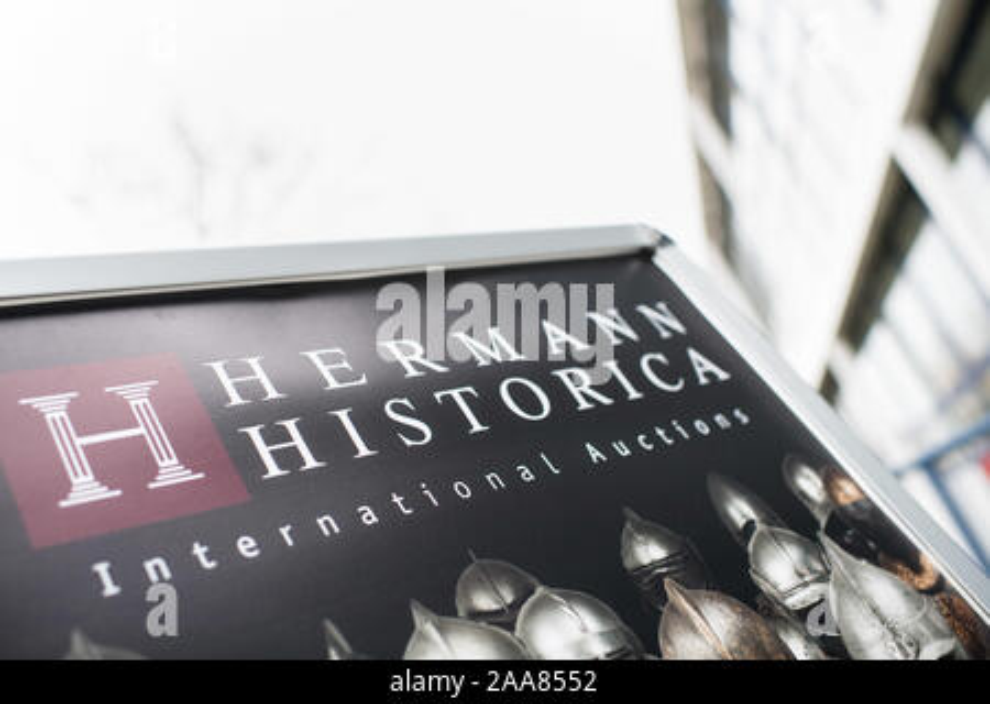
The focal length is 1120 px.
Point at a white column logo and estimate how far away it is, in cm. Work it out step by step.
Pixel: (80, 443)
Endpoints: (20, 403), (203, 476)
Size in the image = √((203 − 20)² + (476 − 403)²) = 197 px
Real size ≈ 11.0 cm
Distance = focal length × real size ÷ size in the image = 1120 × 11.0 ÷ 197 = 62.5 cm
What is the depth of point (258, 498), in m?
0.63
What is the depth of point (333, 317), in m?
0.76
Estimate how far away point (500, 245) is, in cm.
86.4
